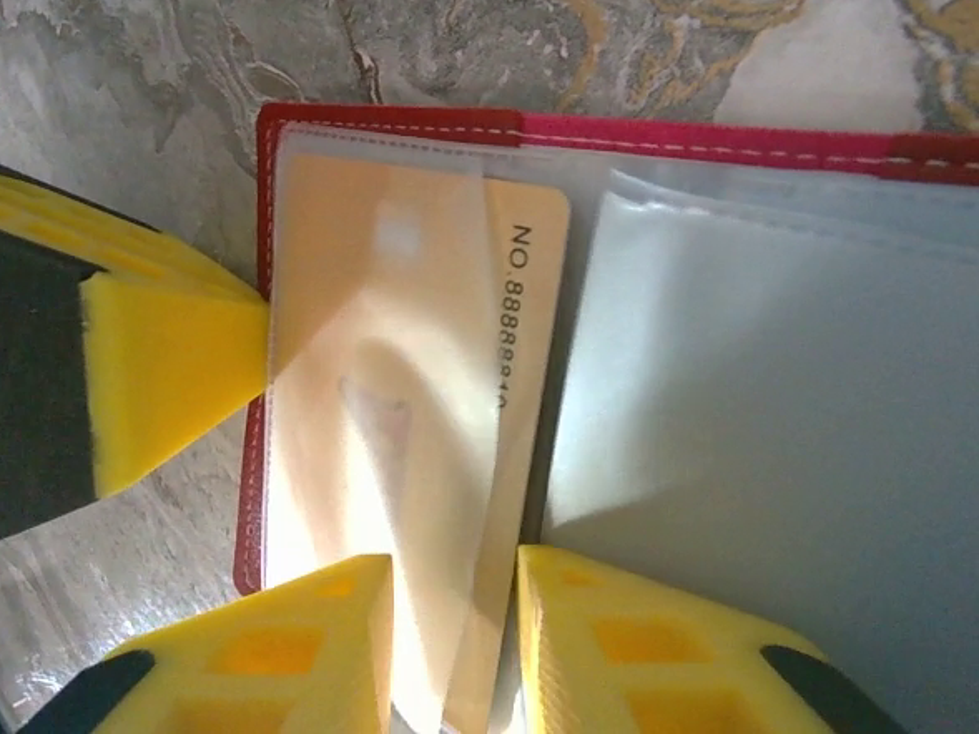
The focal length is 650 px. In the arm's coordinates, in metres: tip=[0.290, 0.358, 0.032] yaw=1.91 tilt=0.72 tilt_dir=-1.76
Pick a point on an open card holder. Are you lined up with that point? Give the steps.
Open card holder: pixel (715, 133)
Where the gripper would land if lowered straight down: (478, 567)
Error right in the image: about 0.031 m
Error up in the image: about 0.060 m
Image right, in the arm's axes = (cos(yaw), sin(yaw)) = (cos(1.91), sin(1.91)) = (-0.333, 0.943)
Image up, in the arm's axes = (-sin(yaw), cos(yaw)) = (-0.943, -0.333)
Move = error right * image right + error up * image up = 0.031 * (-0.333, 0.943) + 0.060 * (-0.943, -0.333) = (-0.067, 0.009) m
New position = tip + move = (0.290, 0.358) + (-0.067, 0.009) = (0.223, 0.367) m
Distance to move = sqrt((-0.067)^2 + 0.009^2) = 0.068 m
Lined up (within 0.02 m)? 0.068 >= 0.02, so no
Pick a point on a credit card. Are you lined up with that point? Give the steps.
Credit card: pixel (399, 419)
Where the gripper would land if lowered straight down: (478, 567)
Error right in the image: about -0.014 m
Error up in the image: about 0.021 m
Image right, in the arm's axes = (cos(yaw), sin(yaw)) = (cos(1.91), sin(1.91)) = (-0.333, 0.943)
Image up, in the arm's axes = (-sin(yaw), cos(yaw)) = (-0.943, -0.333)
Move = error right * image right + error up * image up = -0.014 * (-0.333, 0.943) + 0.021 * (-0.943, -0.333) = (-0.015, -0.020) m
New position = tip + move = (0.290, 0.358) + (-0.015, -0.020) = (0.275, 0.338) m
Distance to move = sqrt((-0.015)^2 + (-0.020)^2) = 0.025 m
Lined up (within 0.02 m)? 0.025 >= 0.02, so no
